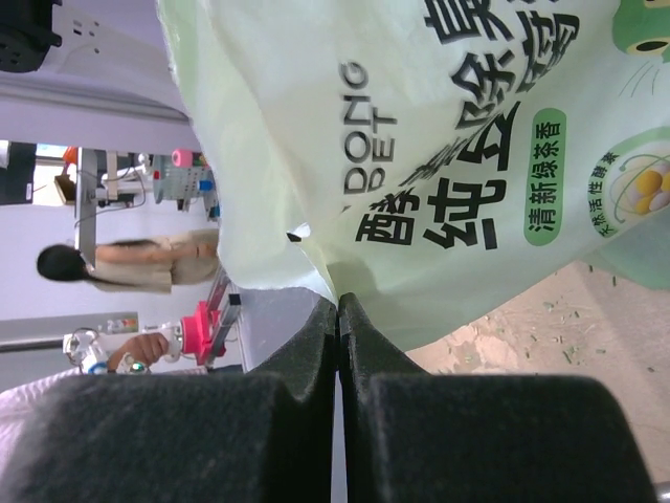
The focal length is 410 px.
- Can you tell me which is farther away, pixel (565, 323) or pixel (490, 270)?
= pixel (565, 323)
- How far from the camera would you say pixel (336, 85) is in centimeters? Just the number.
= 11.1
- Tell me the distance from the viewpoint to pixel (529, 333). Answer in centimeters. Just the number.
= 30.2
